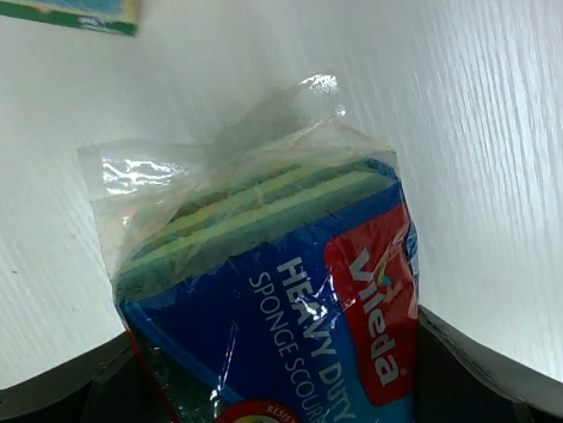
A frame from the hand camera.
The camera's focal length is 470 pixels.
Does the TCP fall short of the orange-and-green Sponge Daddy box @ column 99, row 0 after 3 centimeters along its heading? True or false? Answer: true
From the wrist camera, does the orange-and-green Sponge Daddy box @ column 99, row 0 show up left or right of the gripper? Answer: Should be left.
